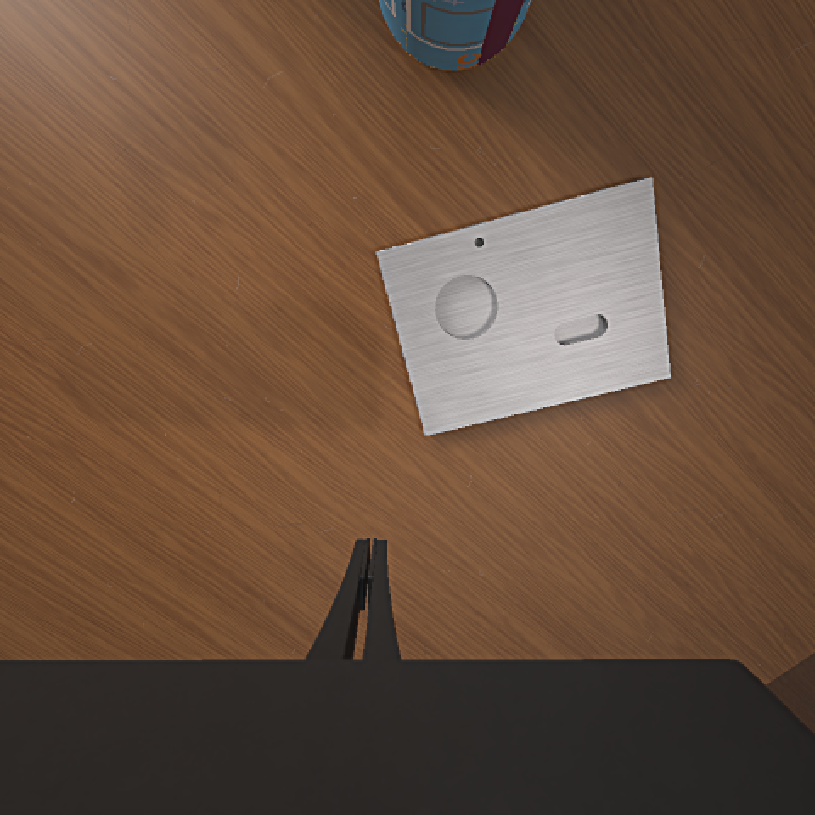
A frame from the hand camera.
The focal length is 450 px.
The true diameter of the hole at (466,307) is 4cm.
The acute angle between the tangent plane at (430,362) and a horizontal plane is 0°.
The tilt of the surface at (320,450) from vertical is 90°.
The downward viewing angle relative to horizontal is 73°.
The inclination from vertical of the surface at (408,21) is 0°.
